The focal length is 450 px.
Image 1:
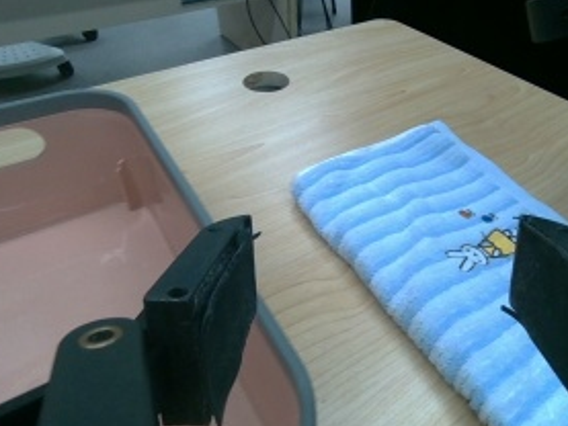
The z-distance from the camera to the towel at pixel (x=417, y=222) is 286 millimetres.
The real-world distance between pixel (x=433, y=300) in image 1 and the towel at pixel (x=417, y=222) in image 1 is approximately 64 millimetres.
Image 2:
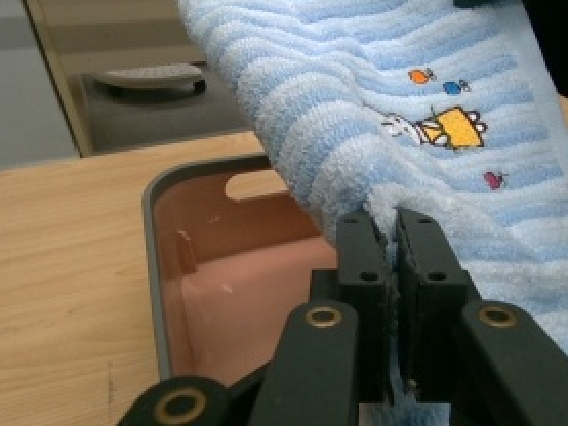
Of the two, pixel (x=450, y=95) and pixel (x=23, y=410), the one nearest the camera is pixel (x=450, y=95).
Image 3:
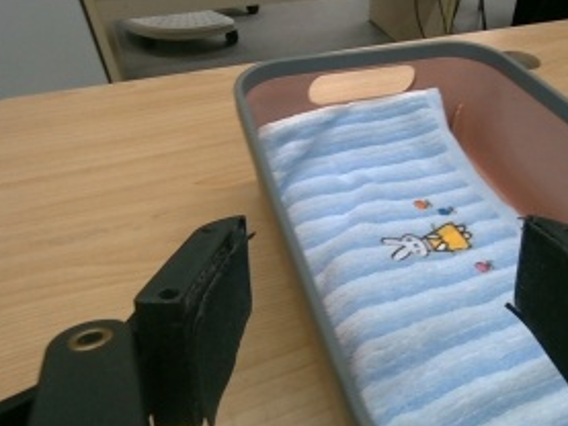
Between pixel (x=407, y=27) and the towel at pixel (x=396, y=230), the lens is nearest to the towel at pixel (x=396, y=230).
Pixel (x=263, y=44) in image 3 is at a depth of 1862 millimetres.
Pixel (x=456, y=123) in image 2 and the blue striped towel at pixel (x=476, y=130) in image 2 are 9 millimetres apart.
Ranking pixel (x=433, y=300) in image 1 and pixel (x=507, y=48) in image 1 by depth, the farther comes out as pixel (x=507, y=48) in image 1.
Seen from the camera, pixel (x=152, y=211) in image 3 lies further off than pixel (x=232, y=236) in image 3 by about 237 millimetres.
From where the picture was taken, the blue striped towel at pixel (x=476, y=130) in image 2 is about 177 millimetres away.
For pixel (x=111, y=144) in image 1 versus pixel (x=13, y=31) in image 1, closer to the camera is pixel (x=111, y=144) in image 1.
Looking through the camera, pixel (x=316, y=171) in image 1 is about 330 millimetres away.
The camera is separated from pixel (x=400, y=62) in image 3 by 316 millimetres.
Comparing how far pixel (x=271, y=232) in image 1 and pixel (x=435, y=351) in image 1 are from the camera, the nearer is pixel (x=435, y=351) in image 1.
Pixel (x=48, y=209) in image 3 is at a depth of 335 millimetres.
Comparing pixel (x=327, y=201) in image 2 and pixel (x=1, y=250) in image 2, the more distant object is pixel (x=1, y=250) in image 2.
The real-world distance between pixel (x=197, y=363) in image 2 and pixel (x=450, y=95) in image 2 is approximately 222 millimetres.
